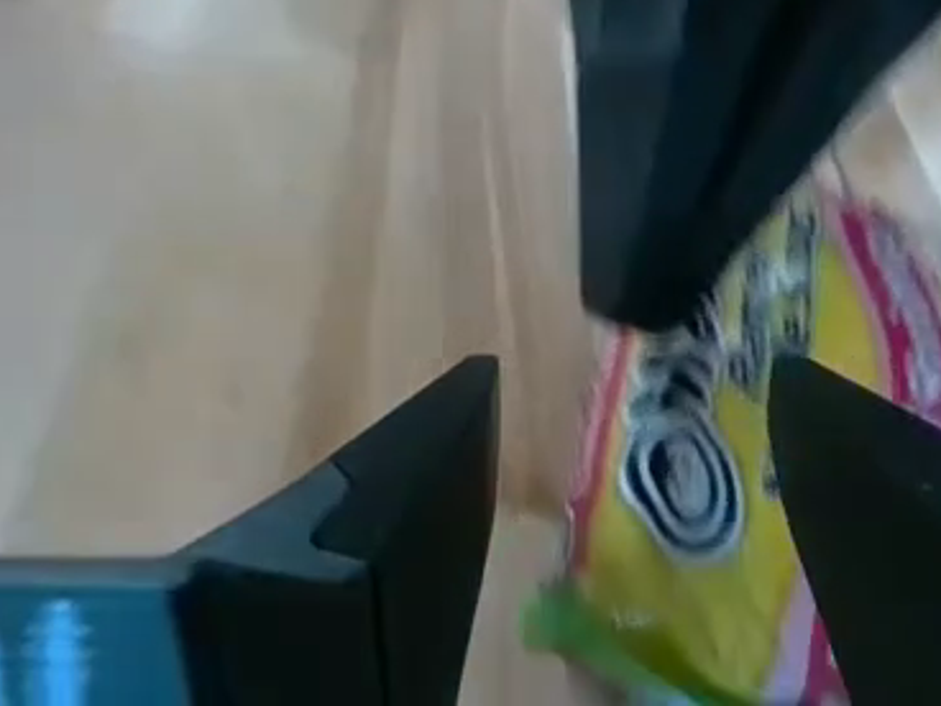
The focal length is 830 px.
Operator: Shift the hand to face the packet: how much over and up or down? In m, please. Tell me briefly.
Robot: About 0.004 m right and 0.024 m down.
